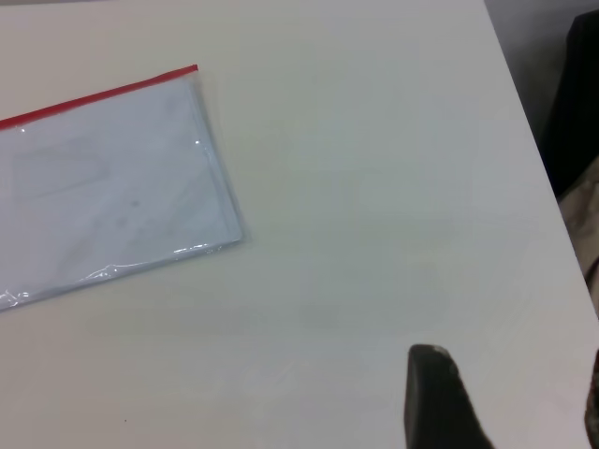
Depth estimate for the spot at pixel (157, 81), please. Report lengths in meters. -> Roughly 0.645 meters from the viewpoint.
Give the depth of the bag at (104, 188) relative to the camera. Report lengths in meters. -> Its depth is about 0.574 meters.
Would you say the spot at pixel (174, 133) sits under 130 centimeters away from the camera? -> yes
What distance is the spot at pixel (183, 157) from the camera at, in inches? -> Somewhere near 23.2 inches.
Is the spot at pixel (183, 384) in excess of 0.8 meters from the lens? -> no
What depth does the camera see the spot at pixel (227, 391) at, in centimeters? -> About 46.9 centimeters from the camera.
